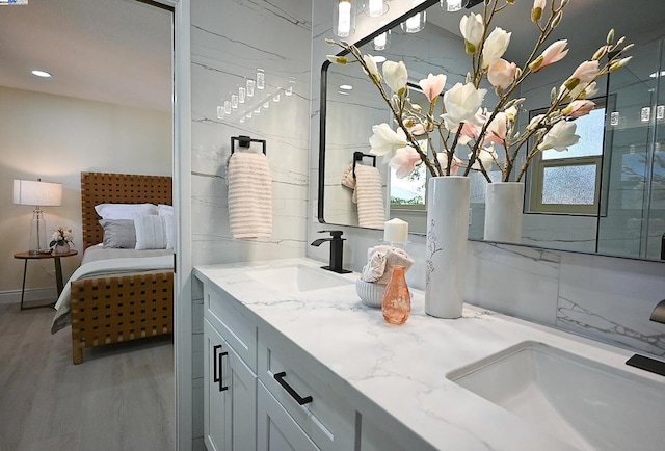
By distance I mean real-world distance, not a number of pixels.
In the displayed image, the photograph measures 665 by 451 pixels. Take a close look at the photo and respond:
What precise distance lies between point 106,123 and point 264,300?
4372 mm

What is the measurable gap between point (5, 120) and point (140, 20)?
268 cm

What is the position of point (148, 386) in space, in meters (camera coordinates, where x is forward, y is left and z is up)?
(2.27, 1.24, -1.08)

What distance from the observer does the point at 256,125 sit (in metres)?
1.67

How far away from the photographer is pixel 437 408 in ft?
1.60

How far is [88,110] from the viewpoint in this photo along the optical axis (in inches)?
161

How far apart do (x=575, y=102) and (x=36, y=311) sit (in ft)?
15.9

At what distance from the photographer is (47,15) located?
2.21 meters

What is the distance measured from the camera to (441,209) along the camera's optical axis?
0.88m

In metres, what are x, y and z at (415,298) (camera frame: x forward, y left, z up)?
(1.07, -0.26, -0.23)

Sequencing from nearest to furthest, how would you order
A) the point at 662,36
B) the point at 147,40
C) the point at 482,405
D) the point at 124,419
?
the point at 482,405
the point at 662,36
the point at 124,419
the point at 147,40

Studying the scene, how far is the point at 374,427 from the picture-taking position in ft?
1.79

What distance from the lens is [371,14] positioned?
133 centimetres

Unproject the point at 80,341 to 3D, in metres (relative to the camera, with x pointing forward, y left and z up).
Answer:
(2.50, 1.87, -0.86)

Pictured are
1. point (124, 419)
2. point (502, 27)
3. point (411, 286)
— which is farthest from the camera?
point (124, 419)

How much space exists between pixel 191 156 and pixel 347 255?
842 mm

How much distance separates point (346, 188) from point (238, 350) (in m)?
0.87

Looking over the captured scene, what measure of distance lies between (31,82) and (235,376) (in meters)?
4.14

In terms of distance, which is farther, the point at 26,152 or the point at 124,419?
the point at 26,152

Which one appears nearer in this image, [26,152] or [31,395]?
[31,395]

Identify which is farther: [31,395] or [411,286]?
[31,395]

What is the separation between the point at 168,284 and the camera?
2773 mm

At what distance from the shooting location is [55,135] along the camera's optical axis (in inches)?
155
